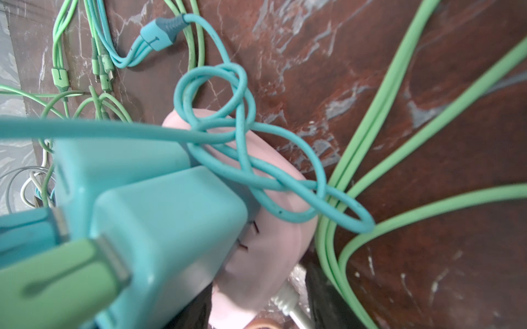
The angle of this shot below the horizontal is 58°.
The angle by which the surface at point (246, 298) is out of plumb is 77°.
